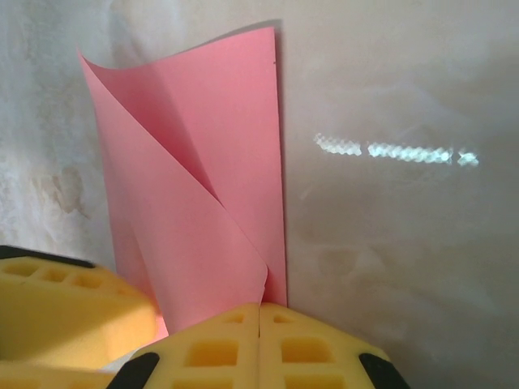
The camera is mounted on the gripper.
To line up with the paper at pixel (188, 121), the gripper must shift left.
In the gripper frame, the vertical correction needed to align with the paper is 2.0 inches up.
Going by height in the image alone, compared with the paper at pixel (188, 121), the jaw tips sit lower.
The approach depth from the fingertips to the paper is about 1.0 inches.
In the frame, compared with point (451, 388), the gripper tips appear higher.
